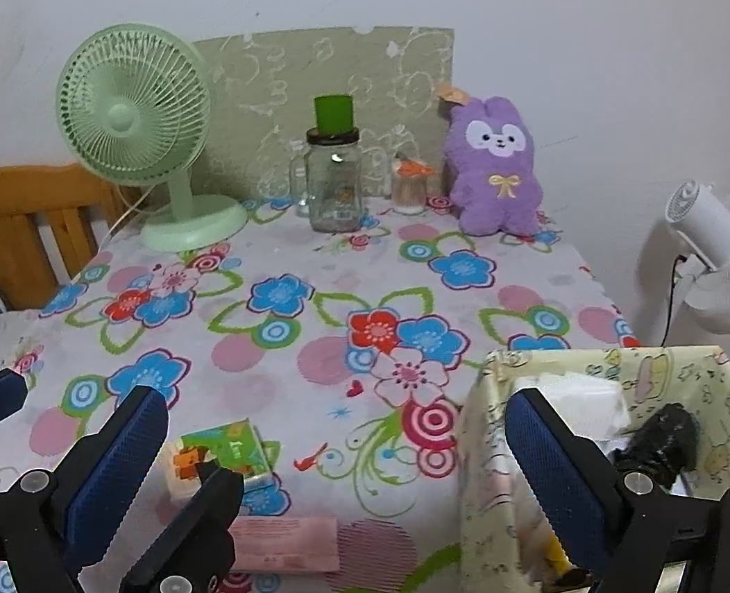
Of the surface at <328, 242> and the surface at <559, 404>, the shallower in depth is the surface at <559, 404>.
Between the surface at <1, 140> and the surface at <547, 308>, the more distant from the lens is the surface at <1, 140>.
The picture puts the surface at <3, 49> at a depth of 507 mm.
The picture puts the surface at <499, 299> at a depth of 460 mm.
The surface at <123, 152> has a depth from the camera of 440 mm.
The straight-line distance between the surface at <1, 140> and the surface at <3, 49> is 202 mm.
